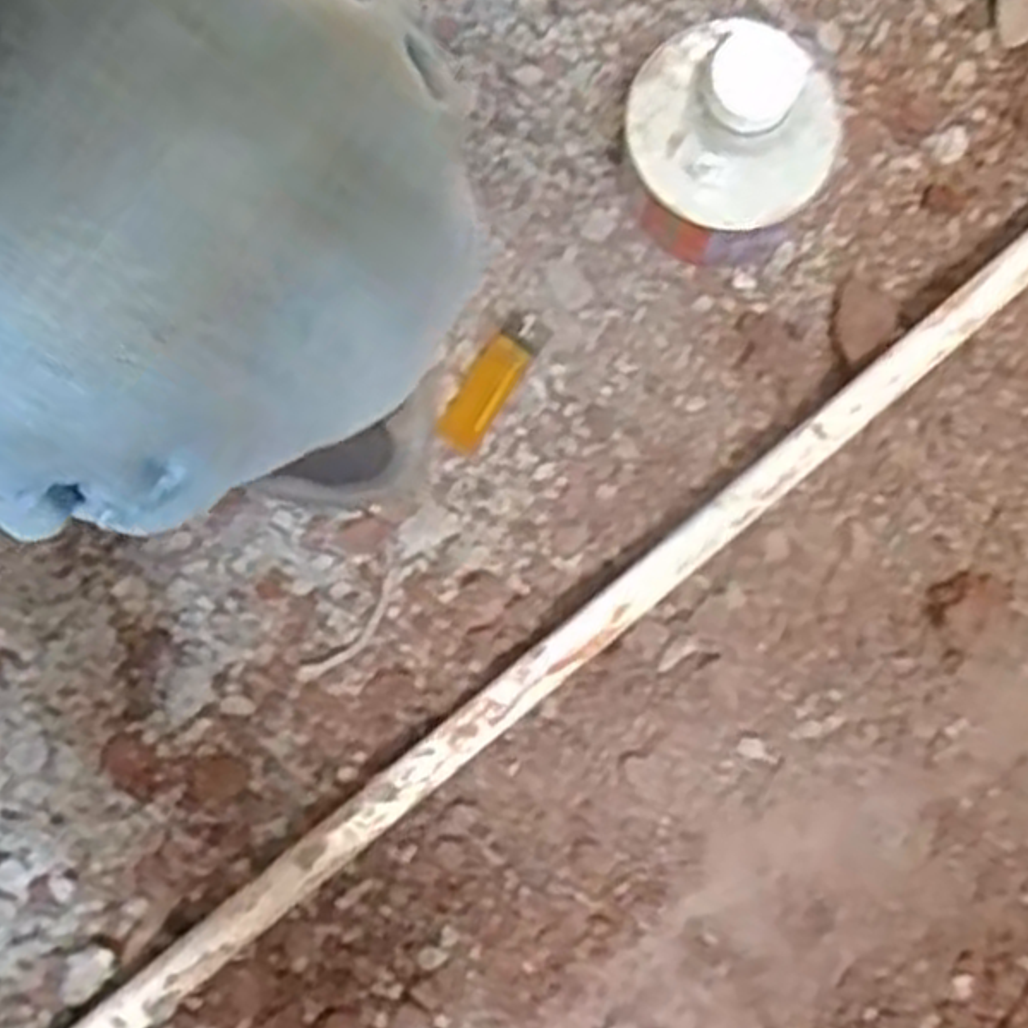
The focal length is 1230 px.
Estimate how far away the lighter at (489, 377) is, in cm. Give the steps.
Edge pixels: (532, 315), (446, 448)
Real size: about 8.2 cm
Size in the image = sqrt((532 - 446)^2 + (448 - 315)^2) = 158 px
Distance from the camera = focal length * real size / size in the image = 1230 * 8.2 / 158 = 63.8 cm
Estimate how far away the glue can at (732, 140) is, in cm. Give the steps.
Edge pixels: (732, 17), (732, 262)
Real size: about 12.0 cm
Size in the image = 262 - 17 = 245 px
Distance from the camera = focal length * real size / size in the image = 1230 * 12.0 / 245 = 60.2 cm
